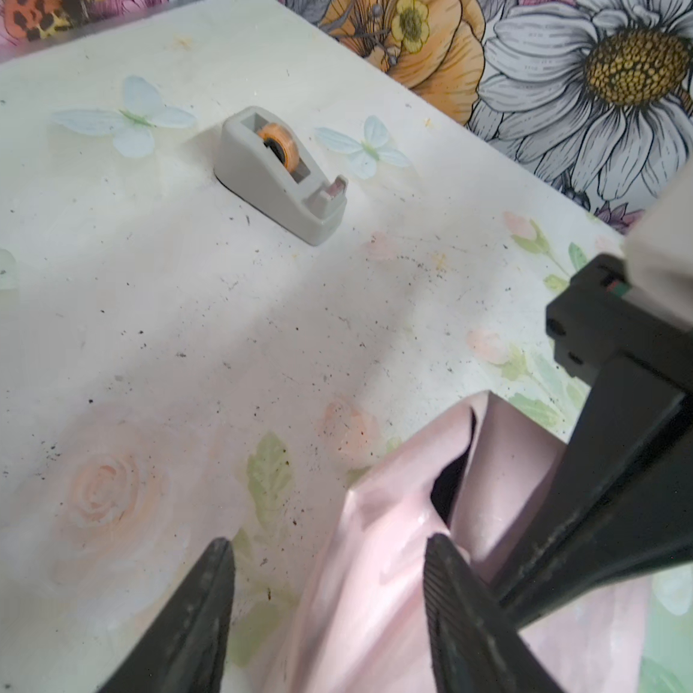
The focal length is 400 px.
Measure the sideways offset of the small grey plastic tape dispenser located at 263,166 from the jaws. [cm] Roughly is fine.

5 cm left.

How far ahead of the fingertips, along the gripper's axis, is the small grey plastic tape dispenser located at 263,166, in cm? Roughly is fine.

29 cm.

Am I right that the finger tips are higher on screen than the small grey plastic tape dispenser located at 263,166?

No.

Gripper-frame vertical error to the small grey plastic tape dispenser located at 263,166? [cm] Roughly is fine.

5 cm up.

